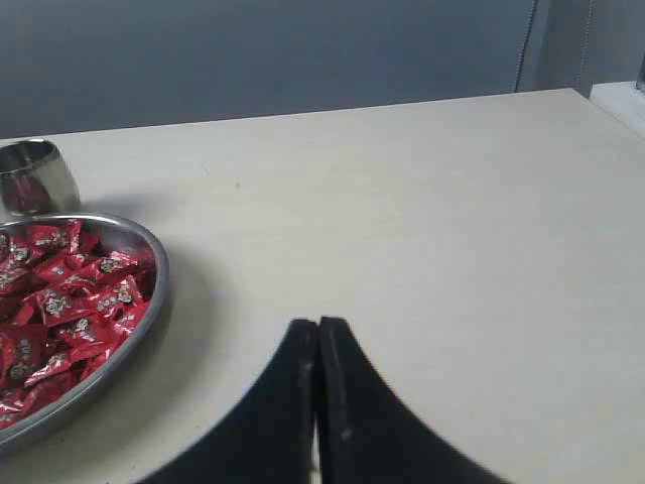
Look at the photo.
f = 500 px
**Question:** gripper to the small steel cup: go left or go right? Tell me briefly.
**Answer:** Left for the small steel cup.

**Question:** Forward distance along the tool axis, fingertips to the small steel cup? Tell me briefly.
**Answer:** About 31.9 centimeters, forward only.

